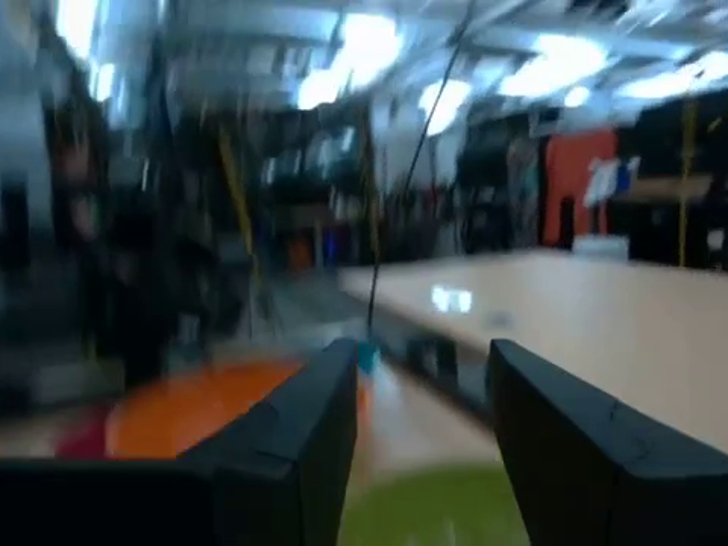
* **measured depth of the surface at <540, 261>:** 1.43m
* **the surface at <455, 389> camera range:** 0.64m
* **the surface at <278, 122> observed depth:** 4.20m
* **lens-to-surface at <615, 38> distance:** 4.34m
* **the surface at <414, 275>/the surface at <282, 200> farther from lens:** the surface at <282, 200>
